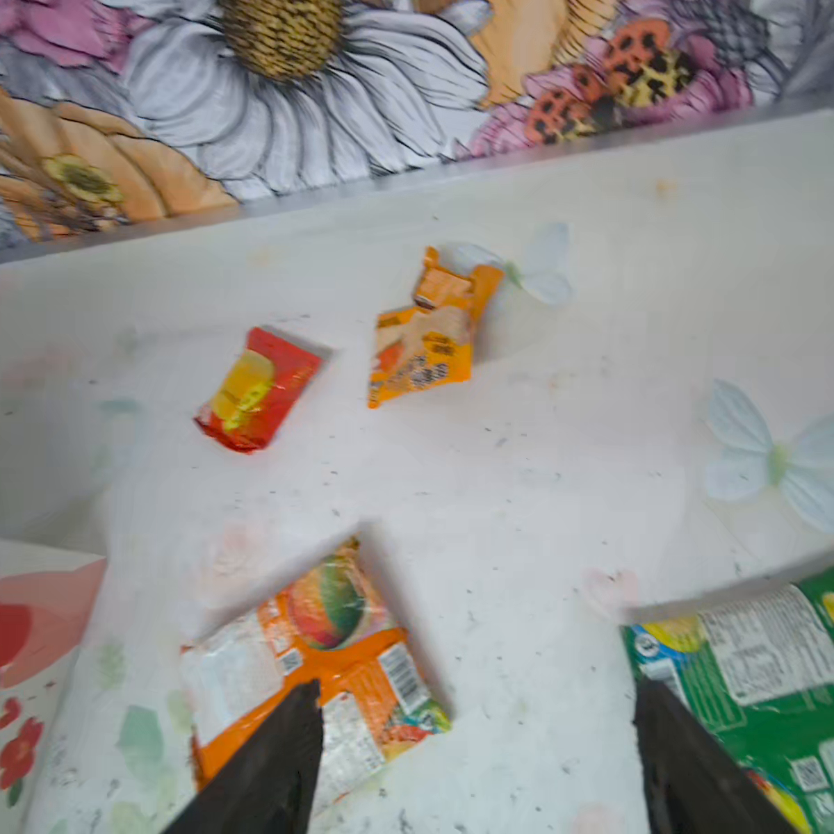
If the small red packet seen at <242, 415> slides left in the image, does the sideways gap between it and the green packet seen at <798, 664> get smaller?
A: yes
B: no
B
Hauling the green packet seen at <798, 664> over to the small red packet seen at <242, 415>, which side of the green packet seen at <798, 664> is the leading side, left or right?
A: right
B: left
B
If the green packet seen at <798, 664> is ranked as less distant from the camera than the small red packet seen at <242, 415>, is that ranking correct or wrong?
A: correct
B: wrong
A
